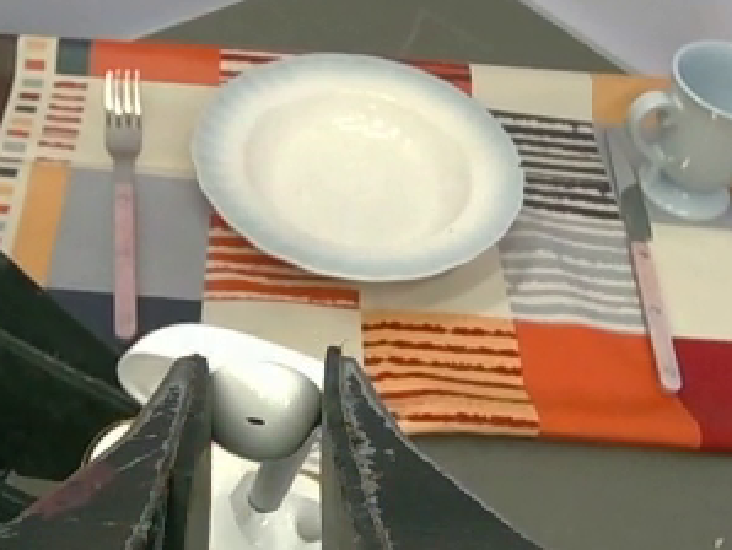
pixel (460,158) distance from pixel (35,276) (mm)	278
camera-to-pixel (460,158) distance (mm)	633
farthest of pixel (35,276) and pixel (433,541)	pixel (35,276)
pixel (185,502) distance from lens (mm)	98
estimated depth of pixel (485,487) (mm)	506
